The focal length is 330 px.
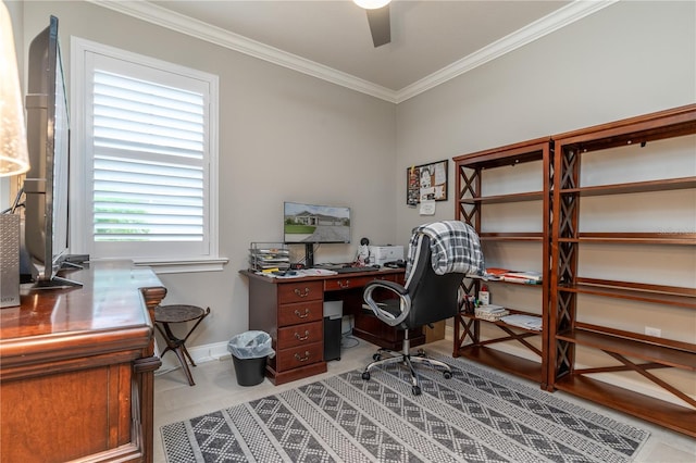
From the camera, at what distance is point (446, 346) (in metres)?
3.23

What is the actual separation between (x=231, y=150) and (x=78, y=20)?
1.30 meters

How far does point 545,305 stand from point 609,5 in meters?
2.19

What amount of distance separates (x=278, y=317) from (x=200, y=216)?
44.6 inches

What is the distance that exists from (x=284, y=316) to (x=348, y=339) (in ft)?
3.88

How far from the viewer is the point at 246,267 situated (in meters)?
3.02

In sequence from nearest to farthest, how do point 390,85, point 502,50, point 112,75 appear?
point 112,75 < point 502,50 < point 390,85

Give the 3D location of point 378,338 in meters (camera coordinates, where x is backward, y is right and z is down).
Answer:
(-3.25, 0.31, 1.07)

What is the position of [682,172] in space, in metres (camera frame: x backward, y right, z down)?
(-2.02, 2.07, -0.37)

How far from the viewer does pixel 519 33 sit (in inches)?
110

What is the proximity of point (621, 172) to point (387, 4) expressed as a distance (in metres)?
1.94

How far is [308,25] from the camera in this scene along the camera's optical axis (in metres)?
2.73

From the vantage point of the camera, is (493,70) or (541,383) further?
(493,70)

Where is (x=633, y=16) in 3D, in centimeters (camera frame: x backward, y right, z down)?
(-222, 195, -147)

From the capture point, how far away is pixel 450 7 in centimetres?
250

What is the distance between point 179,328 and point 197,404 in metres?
0.79

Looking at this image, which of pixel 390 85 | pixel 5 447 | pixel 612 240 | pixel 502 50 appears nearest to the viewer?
pixel 5 447

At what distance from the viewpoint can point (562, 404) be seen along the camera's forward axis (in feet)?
6.97

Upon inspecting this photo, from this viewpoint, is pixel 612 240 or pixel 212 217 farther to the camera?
pixel 212 217

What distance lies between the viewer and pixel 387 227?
13.2ft

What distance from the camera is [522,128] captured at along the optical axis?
2846mm

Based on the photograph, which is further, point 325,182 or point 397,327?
point 325,182

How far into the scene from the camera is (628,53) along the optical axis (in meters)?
2.25
